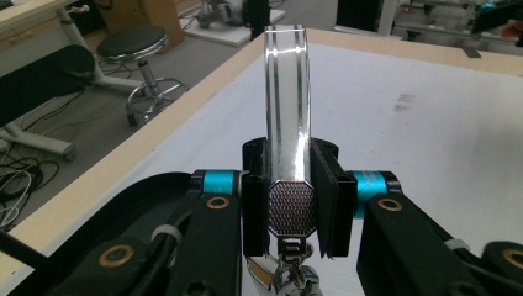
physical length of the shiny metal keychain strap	7 centimetres
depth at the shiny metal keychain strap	9 centimetres
